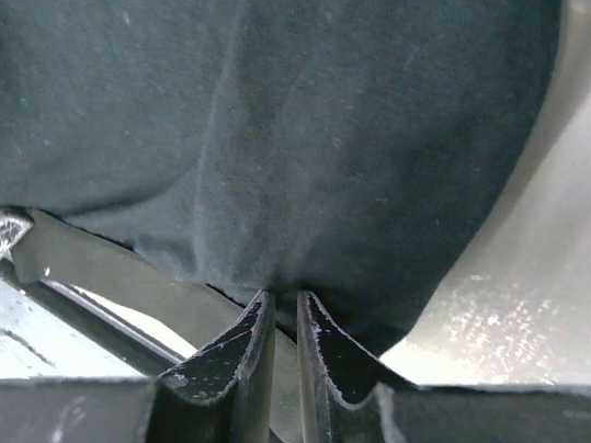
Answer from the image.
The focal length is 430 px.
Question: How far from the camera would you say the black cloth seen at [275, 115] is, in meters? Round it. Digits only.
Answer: 0.11

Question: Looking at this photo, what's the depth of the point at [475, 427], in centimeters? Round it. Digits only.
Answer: 3

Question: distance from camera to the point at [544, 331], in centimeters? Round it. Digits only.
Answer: 11

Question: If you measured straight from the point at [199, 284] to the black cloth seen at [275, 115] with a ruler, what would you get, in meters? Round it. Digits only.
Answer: 0.08

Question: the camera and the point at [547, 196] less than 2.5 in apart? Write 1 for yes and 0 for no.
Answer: 0

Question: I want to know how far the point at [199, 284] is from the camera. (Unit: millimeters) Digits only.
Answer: 160

